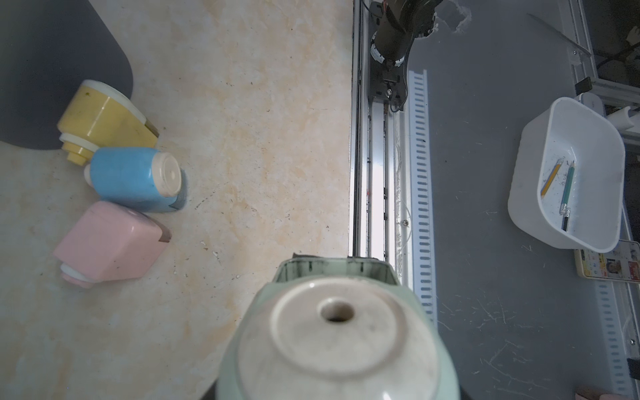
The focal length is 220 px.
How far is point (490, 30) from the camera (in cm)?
48.8
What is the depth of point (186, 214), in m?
0.308
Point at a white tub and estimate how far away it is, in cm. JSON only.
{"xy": [567, 132], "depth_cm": 44.3}
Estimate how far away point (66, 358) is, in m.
0.255
